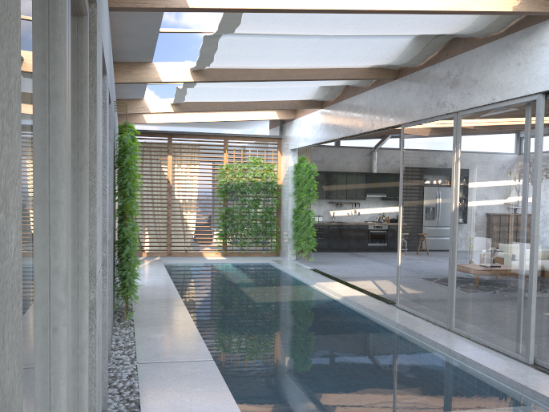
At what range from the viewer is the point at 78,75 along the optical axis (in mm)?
3081

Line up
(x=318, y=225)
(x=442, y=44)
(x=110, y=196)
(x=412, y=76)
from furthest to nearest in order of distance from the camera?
(x=318, y=225) > (x=412, y=76) > (x=442, y=44) > (x=110, y=196)

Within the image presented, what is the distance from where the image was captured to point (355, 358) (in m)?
7.48

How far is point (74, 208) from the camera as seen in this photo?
286cm

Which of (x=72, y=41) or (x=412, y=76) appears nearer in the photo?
(x=72, y=41)

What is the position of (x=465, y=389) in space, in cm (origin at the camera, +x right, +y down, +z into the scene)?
(173, 167, 629)

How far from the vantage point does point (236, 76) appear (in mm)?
10246

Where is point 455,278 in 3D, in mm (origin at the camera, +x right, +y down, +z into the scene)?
(2247, 899, 8668)

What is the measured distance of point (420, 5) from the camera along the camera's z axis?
20.8 ft

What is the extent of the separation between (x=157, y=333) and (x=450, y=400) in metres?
3.75

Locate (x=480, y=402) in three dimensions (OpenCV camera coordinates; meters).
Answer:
(1.76, 1.68, 5.90)

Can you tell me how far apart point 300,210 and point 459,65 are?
28.7 ft

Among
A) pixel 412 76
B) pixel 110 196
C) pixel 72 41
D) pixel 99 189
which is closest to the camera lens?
pixel 72 41

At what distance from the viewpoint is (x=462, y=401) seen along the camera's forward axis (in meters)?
5.95

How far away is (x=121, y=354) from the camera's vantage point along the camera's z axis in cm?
723

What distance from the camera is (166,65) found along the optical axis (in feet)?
33.0

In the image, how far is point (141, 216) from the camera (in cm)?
1839

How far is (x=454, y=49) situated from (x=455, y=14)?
7.96ft

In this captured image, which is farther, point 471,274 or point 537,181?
point 471,274

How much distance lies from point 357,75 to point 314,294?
3.84m

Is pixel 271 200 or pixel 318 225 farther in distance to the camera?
pixel 318 225

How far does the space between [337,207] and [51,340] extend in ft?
62.1

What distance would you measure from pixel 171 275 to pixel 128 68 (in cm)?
573
